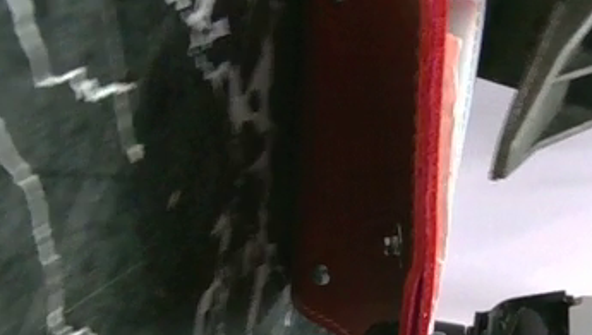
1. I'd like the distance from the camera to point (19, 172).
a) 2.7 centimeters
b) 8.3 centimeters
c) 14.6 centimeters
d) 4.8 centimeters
b) 8.3 centimeters
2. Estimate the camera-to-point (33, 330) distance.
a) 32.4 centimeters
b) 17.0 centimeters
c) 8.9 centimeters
c) 8.9 centimeters
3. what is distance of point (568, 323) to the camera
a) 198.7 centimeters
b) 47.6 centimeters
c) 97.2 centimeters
b) 47.6 centimeters
